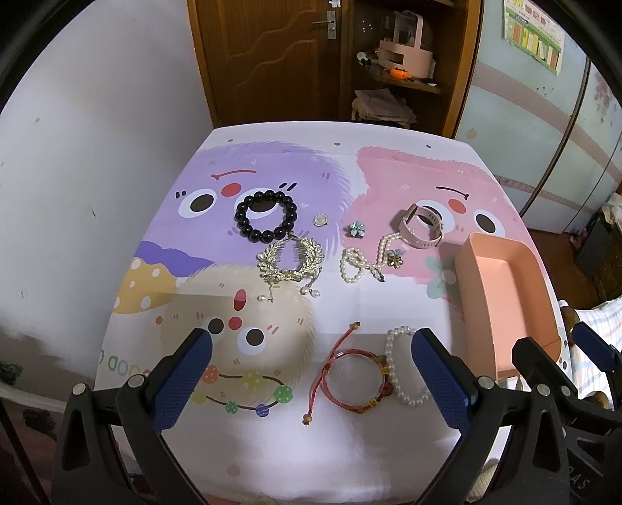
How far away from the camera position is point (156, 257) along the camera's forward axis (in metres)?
0.287

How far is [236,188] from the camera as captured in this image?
0.357m

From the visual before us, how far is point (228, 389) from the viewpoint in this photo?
0.199 meters

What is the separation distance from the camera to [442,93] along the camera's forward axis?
2.195 ft

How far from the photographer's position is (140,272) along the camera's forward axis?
0.274 metres

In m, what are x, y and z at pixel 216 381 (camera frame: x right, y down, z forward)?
(-0.091, 0.115, 0.203)

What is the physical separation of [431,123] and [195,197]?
3.348 ft

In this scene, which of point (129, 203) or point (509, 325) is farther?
point (129, 203)

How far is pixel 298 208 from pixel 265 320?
0.164 m

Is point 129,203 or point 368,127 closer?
point 368,127

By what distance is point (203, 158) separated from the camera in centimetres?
42.1

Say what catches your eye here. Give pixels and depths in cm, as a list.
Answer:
- cartoon-printed tablecloth [389,163]: 39.4 cm

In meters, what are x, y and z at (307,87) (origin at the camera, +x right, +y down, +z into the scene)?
(-0.011, -1.081, 1.182)

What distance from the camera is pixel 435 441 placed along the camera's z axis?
160 millimetres

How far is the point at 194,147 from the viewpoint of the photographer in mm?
1197

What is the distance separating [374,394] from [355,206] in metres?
0.243

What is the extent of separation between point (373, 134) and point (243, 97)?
4.019ft

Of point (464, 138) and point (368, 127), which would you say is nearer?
point (368, 127)
